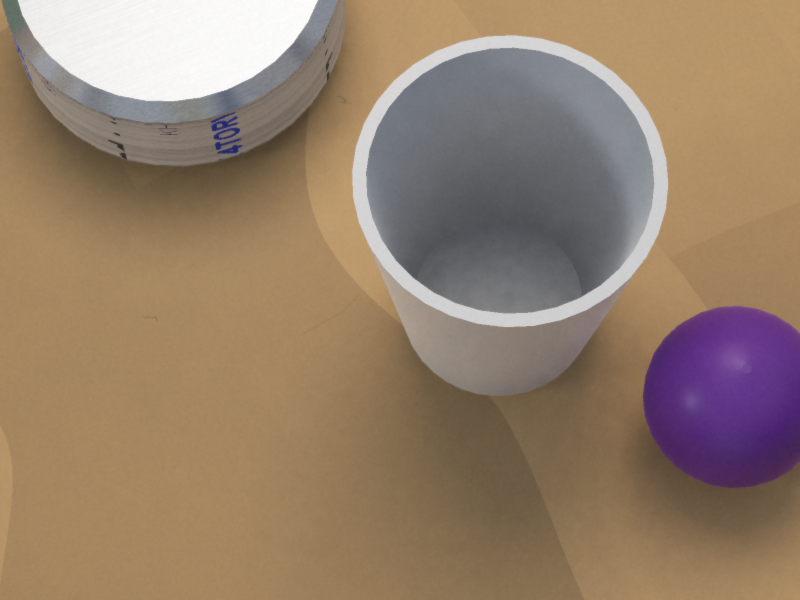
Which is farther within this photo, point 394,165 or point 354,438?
point 354,438

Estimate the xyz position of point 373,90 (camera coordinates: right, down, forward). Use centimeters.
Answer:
(-0.7, -5.4, 59.0)

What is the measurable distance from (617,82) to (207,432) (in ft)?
0.450

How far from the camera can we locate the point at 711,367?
521 mm

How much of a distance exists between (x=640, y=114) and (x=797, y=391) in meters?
0.076

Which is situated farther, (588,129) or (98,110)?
(98,110)

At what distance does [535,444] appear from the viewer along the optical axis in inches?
21.98

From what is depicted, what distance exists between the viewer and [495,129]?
0.535m

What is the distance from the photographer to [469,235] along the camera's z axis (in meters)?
0.572

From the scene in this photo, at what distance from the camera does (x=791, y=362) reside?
1.716 ft

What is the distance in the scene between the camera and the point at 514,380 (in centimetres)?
54.3

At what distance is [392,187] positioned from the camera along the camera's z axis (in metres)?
0.523

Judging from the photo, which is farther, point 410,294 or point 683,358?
point 683,358

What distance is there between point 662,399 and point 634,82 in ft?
0.330

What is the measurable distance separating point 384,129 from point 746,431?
10.7cm

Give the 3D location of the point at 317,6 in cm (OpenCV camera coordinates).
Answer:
(-2.0, -7.2, 56.0)

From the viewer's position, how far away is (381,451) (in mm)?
558
